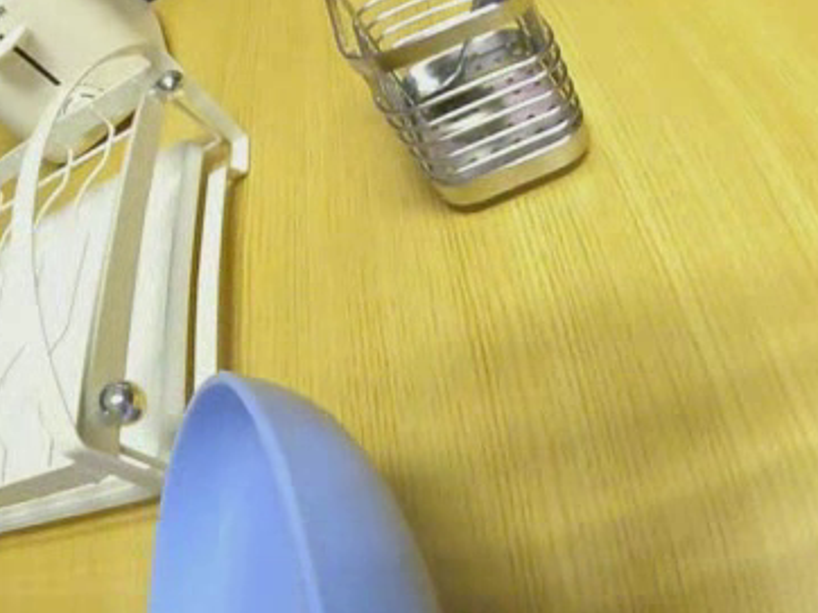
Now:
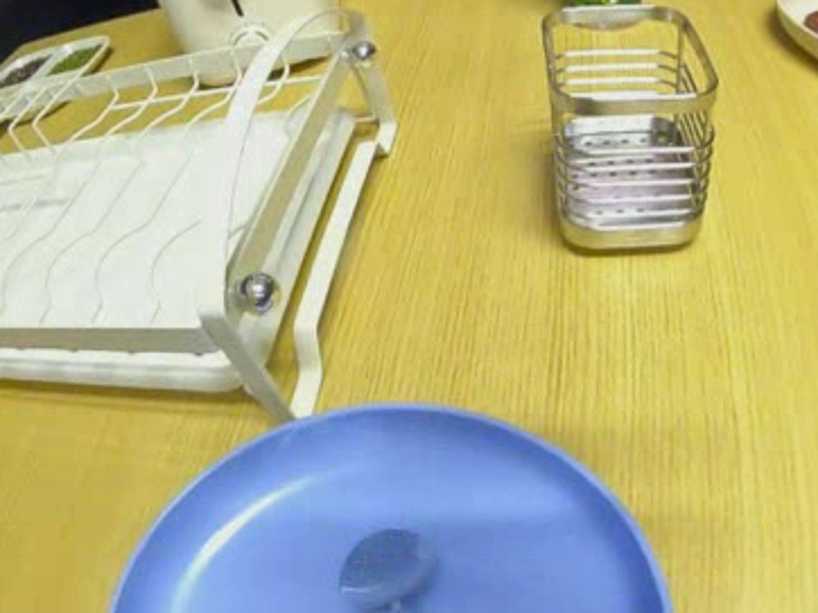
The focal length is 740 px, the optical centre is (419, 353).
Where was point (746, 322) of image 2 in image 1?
[676, 228]
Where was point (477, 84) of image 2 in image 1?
[316, 60]
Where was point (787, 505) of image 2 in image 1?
[794, 432]
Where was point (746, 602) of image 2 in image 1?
[782, 561]
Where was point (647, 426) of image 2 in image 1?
[604, 385]
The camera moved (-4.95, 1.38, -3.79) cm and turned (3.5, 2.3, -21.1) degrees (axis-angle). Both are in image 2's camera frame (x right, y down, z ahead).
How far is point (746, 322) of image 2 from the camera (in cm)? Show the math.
In image 1: (676, 228)
Lens distortion: too large to triangulate
Depth by eye ~ 30.6 cm
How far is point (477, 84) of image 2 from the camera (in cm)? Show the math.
In image 1: (316, 60)
Lens distortion: too large to triangulate
Depth by eye ~ 47.5 cm
